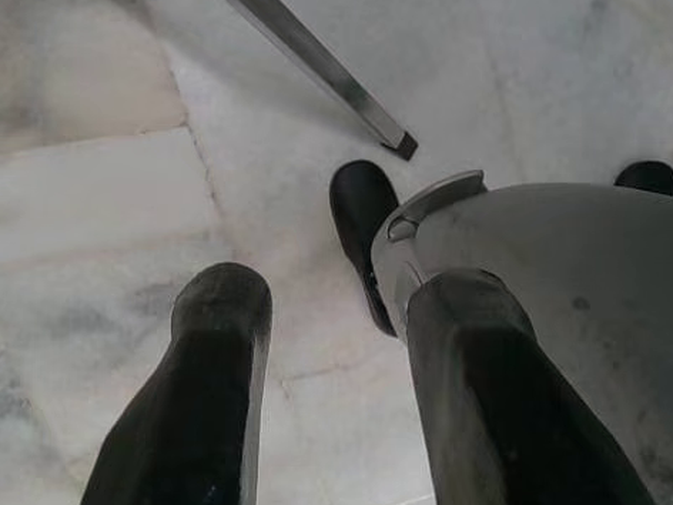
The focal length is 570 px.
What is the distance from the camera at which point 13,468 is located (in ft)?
1.926

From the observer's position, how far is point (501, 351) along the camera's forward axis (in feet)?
0.241

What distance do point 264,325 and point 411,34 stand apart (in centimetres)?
52.5

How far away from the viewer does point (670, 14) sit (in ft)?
1.898

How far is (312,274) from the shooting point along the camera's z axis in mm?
583

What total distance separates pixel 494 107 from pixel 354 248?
195mm

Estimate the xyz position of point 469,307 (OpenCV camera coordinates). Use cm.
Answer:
(2.0, 0.8, 8.5)

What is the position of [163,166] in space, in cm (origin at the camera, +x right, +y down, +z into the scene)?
(-17.0, -8.5, 55.8)

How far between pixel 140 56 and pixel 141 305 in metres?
0.246

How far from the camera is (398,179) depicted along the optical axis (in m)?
0.579

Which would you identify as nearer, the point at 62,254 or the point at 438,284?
the point at 438,284

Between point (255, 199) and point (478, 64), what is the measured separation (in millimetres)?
252

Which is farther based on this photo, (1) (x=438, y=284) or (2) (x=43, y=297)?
(2) (x=43, y=297)

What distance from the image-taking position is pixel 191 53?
0.545m

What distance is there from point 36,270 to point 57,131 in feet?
0.464

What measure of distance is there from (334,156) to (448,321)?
0.495m

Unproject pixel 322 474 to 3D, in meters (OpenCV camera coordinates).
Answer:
(-0.014, 0.242, 0.613)

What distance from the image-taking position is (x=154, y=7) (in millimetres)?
537

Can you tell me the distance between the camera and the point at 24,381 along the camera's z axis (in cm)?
57.7

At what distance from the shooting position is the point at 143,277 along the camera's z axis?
1.875 feet
